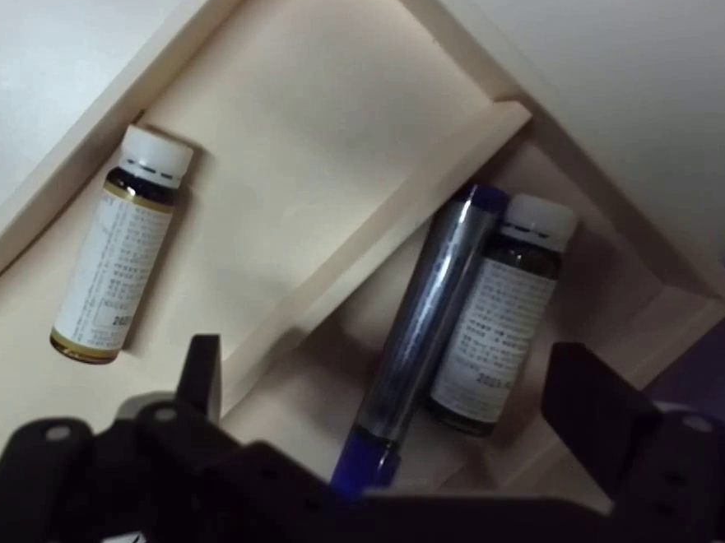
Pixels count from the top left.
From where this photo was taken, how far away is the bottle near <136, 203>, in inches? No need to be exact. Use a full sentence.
The distance from the camera to the bottle near <136, 203> is 7 inches.
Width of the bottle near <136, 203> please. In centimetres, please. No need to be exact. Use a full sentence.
Measured across, the bottle near <136, 203> comes to 2 centimetres.
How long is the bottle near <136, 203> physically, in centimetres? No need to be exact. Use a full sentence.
At its longest, the bottle near <136, 203> measures roughly 8 centimetres.
